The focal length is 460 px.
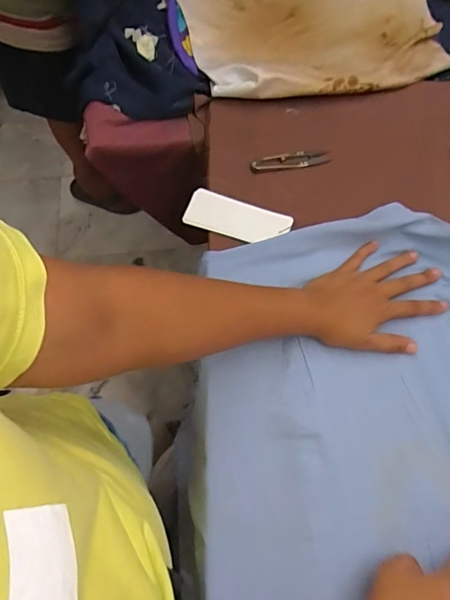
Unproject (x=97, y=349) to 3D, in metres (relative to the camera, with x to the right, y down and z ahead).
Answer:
(-0.081, 0.031, 0.302)

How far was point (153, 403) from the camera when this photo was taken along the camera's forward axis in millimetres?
1273

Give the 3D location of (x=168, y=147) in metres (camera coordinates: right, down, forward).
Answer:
(-0.076, -0.204, 0.613)

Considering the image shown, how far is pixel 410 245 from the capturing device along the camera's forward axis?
1.694 ft

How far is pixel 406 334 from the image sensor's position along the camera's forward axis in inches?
19.00

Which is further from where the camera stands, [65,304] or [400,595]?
[400,595]

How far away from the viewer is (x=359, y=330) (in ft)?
1.54

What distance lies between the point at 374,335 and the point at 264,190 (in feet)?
0.75

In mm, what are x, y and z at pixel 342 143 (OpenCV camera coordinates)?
(150, -199, 575)

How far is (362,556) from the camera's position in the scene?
0.41 m

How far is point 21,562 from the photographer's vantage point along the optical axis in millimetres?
179

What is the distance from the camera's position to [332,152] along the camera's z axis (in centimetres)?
57.4

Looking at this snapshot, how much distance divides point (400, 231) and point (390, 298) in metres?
0.08

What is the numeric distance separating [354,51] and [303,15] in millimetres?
106

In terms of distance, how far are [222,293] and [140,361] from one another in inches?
3.38

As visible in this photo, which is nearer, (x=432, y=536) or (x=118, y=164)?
(x=432, y=536)

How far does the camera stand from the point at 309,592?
1.325ft

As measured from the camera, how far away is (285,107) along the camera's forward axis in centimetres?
59.5

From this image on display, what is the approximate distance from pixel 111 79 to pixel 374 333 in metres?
0.46

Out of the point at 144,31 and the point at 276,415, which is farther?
the point at 144,31

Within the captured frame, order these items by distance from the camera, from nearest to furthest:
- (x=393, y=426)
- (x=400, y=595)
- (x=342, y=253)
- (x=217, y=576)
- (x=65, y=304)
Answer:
(x=65, y=304)
(x=400, y=595)
(x=217, y=576)
(x=393, y=426)
(x=342, y=253)

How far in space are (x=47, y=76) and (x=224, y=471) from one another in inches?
41.40

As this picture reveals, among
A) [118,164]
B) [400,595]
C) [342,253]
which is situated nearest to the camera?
[400,595]
